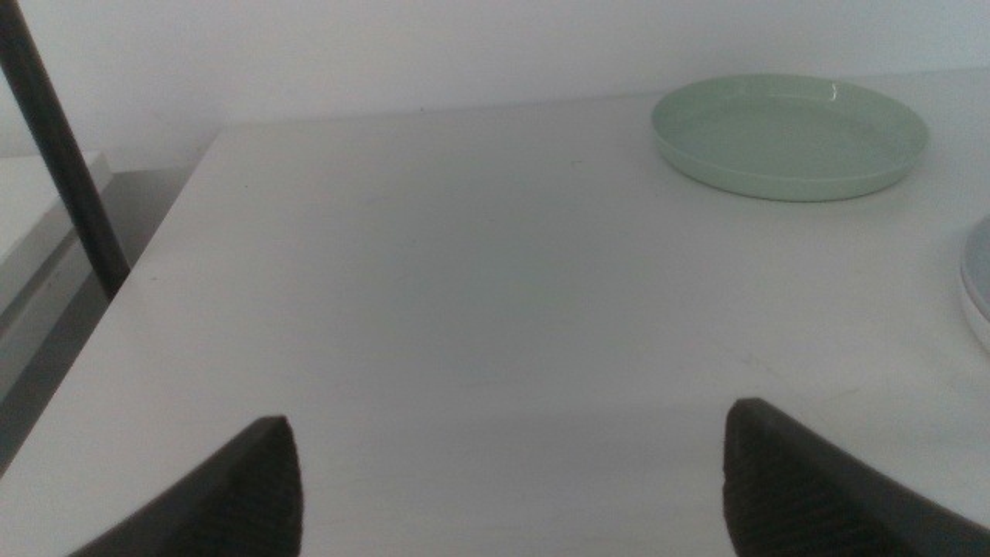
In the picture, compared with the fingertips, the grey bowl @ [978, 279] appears higher.
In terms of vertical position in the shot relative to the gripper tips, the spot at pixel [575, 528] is further down.
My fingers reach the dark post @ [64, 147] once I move 23.0 cm left, 0.4 cm up and 27.1 cm forward.
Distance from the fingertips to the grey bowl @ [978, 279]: 35.5 cm.
